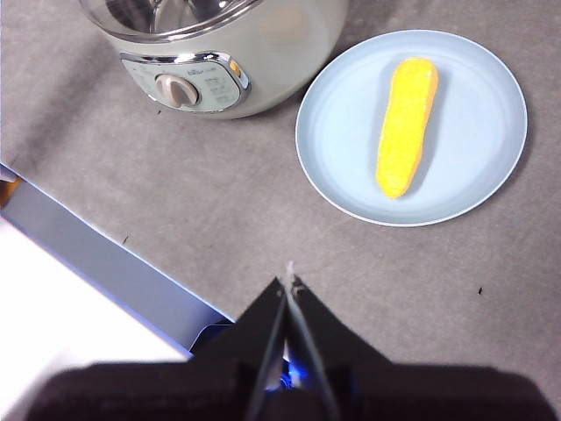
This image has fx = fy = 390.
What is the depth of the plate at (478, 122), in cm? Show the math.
Physical size ≈ 19.9 cm
Edges: (296, 128), (526, 128)
Apparent size = 526 - 296 = 230 px
Distance from the camera = focal length × physical size / apparent size = 390 × 19.9 / 230 = 33.7 cm
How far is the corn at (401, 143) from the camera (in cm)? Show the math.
Physical size ≈ 13.0 cm
Edges: (391, 197), (419, 58)
Apparent size = √((419 - 391)² + (197 - 58)²) = 142 px
Distance from the camera = focal length × physical size / apparent size = 390 × 13.0 / 142 = 35.7 cm
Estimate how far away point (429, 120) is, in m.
0.375
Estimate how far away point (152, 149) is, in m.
0.458
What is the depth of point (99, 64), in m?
0.527
